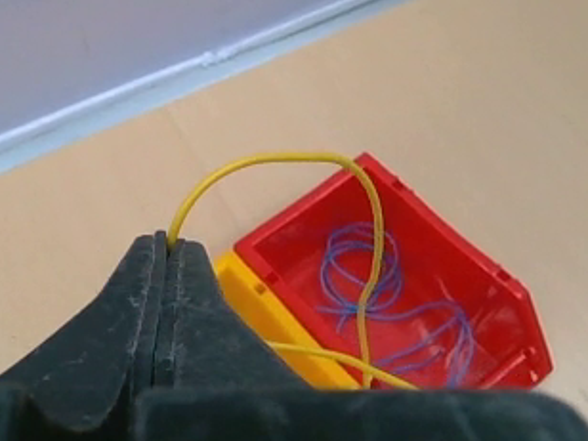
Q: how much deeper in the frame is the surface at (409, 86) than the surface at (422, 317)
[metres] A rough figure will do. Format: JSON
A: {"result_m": 0.11}
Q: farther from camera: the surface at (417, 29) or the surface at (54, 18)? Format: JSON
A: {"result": "surface at (417, 29)"}
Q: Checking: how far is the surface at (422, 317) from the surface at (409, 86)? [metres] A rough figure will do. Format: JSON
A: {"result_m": 0.22}
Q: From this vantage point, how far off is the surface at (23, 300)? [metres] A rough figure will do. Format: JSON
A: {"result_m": 0.54}
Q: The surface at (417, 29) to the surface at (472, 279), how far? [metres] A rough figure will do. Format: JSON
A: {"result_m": 0.29}
